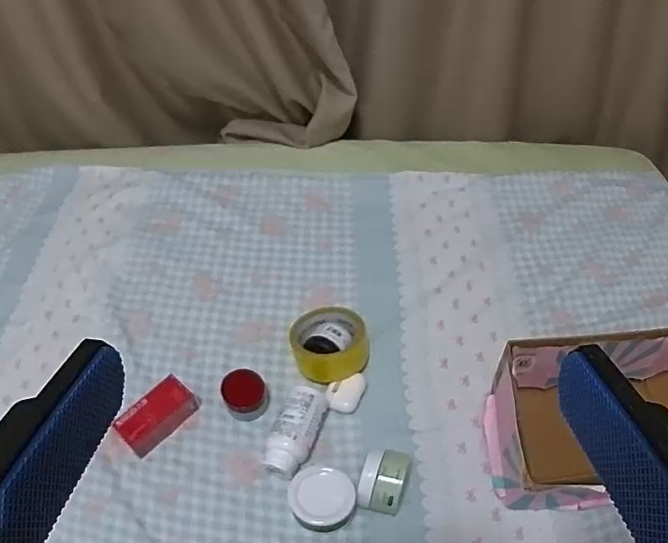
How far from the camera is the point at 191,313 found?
2.353 feet

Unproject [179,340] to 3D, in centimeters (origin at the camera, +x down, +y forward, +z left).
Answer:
(9.8, 68.5, 21.0)

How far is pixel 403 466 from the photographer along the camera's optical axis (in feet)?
1.665

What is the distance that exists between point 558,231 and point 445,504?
494 mm

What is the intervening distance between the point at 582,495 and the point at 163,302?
603 millimetres

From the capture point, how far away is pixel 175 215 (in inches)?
33.31

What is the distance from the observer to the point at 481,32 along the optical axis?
0.857m

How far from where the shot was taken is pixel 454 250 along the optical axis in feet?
2.579

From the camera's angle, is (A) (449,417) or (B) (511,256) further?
(B) (511,256)

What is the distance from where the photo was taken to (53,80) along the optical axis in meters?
0.882

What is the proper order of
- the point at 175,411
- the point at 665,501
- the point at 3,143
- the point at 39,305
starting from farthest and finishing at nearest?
the point at 3,143, the point at 39,305, the point at 175,411, the point at 665,501

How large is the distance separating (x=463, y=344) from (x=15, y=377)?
627 millimetres

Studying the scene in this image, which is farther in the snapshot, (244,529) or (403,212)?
(403,212)

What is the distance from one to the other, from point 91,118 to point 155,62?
19.2cm

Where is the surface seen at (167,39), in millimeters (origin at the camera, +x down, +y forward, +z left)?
(-413, 839, 308)

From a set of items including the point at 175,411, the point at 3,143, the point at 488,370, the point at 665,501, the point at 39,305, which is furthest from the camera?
the point at 3,143

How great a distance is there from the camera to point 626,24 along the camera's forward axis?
33.08 inches

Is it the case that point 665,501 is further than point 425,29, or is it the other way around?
point 425,29

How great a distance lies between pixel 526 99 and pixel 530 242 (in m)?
0.377

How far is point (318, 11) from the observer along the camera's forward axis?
0.767 metres

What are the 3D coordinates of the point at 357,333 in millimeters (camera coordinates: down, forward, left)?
(77, 640, -29)

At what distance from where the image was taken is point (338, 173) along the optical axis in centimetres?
92.3

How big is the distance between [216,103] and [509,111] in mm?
597
